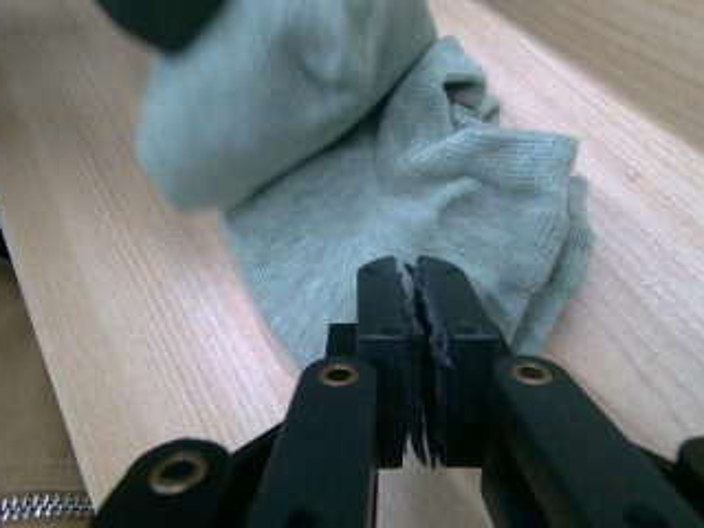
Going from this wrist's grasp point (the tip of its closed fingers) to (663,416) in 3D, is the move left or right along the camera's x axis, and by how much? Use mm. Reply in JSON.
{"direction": "right", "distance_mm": 52}

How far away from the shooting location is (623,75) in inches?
4.96

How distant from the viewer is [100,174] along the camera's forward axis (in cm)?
17.1

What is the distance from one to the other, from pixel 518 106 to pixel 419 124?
46mm

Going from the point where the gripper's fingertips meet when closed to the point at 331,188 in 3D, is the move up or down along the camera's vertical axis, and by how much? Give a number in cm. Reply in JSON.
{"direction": "up", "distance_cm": 2.5}

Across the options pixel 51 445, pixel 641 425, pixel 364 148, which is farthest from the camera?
pixel 51 445

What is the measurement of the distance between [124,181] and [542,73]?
5.45 inches

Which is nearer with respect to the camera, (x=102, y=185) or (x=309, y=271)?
(x=309, y=271)

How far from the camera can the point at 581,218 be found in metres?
0.112

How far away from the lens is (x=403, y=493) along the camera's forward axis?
104mm

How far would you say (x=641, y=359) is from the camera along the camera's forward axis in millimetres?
101

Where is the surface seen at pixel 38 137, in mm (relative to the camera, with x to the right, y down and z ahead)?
(-122, -49, 189)

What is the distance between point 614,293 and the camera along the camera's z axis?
0.351 ft

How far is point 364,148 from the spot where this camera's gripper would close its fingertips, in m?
0.036

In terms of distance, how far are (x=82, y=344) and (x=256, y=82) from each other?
0.326ft

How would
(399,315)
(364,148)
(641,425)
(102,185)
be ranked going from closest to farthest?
(399,315)
(641,425)
(364,148)
(102,185)

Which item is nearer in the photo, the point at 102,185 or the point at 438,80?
the point at 438,80

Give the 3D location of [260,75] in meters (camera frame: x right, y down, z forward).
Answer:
(-0.018, -0.037, 0.095)

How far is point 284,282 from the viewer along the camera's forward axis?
0.372ft

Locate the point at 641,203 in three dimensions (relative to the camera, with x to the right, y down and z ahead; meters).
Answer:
(0.070, -0.015, 0.113)

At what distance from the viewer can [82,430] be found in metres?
0.134

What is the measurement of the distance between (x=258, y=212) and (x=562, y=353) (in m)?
0.081

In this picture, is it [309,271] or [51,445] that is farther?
[51,445]

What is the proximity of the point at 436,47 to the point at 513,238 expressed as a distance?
0.153 feet

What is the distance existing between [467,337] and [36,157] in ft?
0.619

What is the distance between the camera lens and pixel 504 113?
13.3 centimetres

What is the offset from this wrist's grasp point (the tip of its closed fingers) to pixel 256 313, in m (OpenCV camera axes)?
(-0.038, 0.007, 0.020)
